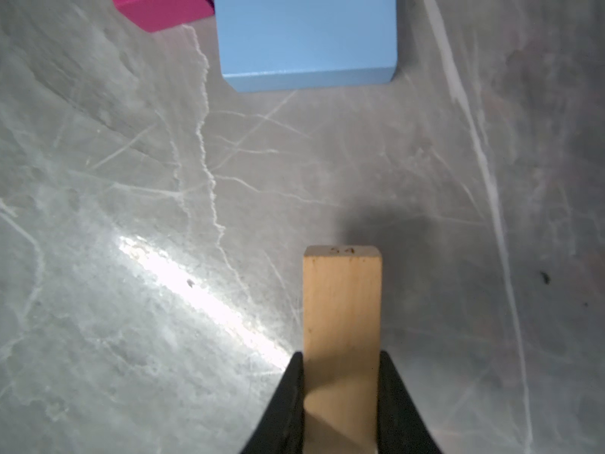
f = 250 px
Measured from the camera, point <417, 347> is eleven centimetres away.
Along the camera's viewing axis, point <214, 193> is eleven centimetres out.
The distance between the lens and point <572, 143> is nine centimetres.
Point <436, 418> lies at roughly eleven centimetres from the camera.
